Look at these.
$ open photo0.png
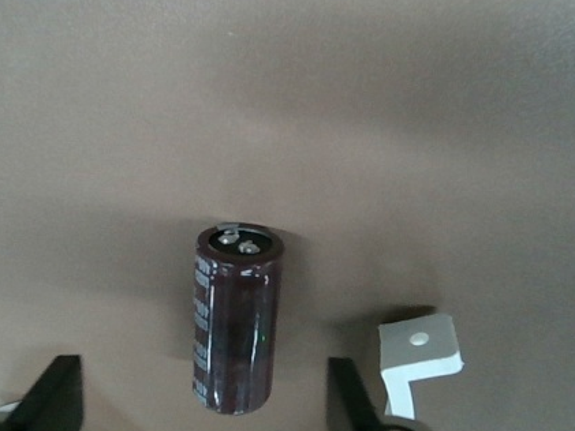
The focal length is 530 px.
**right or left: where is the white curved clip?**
right

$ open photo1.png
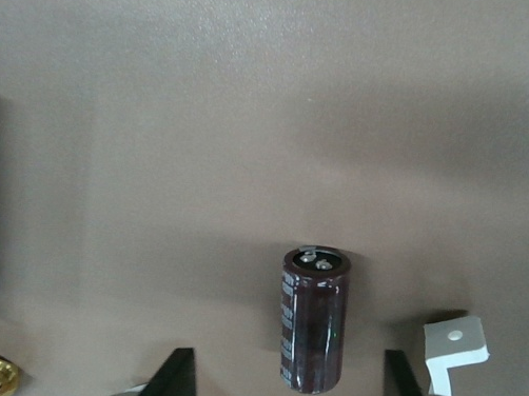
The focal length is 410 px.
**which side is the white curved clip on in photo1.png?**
right

